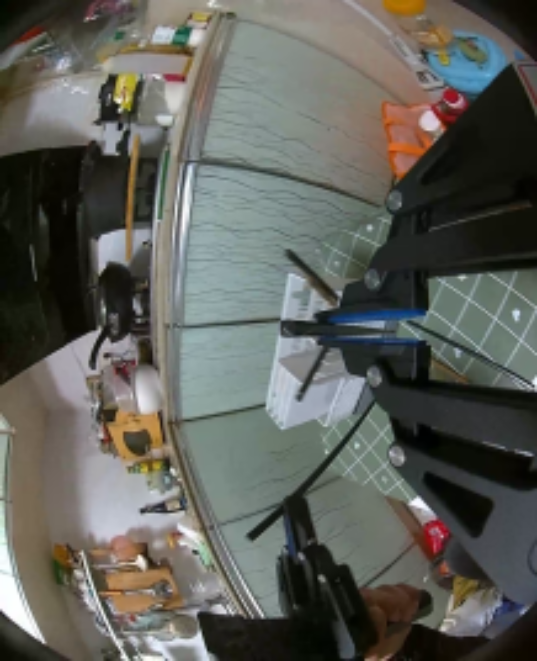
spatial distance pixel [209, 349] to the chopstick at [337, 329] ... 28.3 in
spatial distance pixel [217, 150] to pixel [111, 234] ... 30.0 in
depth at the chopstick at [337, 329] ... 4.4 in
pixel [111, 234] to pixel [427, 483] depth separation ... 34.8 in
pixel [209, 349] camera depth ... 31.4 in
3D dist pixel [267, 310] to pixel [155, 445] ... 38.0 in
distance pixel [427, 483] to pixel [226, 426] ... 39.9 in
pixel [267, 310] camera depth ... 31.6 in
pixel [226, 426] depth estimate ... 38.8 in
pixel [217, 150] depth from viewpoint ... 17.7 in
